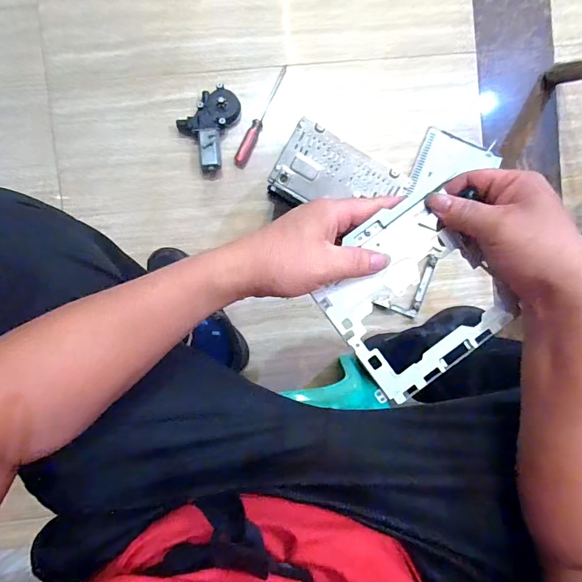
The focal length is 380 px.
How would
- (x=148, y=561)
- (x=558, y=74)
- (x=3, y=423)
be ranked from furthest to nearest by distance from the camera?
(x=558, y=74)
(x=148, y=561)
(x=3, y=423)

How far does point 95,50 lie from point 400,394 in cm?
78.7

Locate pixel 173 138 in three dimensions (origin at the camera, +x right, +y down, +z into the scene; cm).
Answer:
(-22.0, -28.7, 71.4)

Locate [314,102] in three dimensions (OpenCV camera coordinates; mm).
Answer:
(47, -369, 745)

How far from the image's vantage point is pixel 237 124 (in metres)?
0.708

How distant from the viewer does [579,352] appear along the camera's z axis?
269 mm

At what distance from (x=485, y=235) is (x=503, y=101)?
61.8 centimetres

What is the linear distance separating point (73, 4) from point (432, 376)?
85.8 centimetres

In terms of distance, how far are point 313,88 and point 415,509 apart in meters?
0.721

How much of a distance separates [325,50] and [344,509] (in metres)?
0.780

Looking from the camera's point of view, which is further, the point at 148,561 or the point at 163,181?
the point at 163,181

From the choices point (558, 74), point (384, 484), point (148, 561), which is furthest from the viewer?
point (558, 74)

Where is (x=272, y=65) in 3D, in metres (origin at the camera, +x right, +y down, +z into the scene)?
(-0.034, -0.430, 0.723)

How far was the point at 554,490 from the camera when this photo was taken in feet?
0.944

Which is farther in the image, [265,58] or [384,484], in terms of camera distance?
[265,58]

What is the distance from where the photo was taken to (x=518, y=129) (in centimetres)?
73.6

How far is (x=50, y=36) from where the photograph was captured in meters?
0.687

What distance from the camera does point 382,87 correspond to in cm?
76.5

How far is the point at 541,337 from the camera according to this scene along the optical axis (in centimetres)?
29.1

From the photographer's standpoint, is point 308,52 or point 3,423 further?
point 308,52

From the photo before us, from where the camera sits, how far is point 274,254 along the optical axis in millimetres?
271

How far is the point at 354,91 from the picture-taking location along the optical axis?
76.1 centimetres

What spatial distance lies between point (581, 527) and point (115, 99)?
2.826 feet
